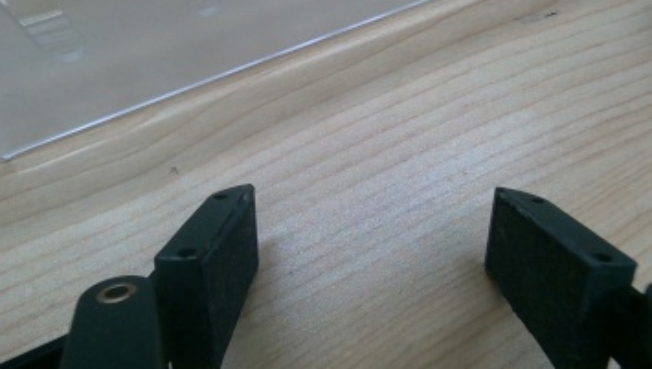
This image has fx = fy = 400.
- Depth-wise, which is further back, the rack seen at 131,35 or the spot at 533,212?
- the rack seen at 131,35
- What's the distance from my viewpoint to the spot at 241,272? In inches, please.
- approx. 3.6 in
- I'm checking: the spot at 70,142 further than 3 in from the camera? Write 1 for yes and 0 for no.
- 1
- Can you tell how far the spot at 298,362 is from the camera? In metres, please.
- approx. 0.128 m
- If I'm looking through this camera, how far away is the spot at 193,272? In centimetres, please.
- approx. 6.8 cm
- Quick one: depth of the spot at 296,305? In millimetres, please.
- approx. 138 mm
